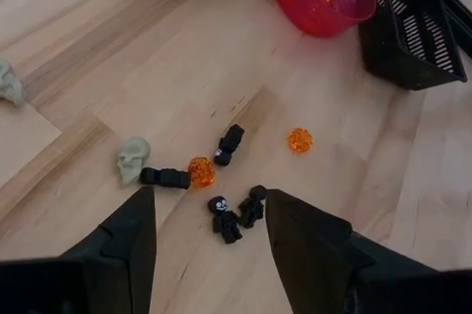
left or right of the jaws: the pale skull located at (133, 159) left
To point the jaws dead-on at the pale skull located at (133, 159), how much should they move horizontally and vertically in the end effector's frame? left: 2.1 inches / down: 1.0 inches
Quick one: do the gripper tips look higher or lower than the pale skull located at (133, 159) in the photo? lower
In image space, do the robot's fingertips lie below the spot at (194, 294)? no
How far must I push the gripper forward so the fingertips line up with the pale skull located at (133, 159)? 4.2 inches
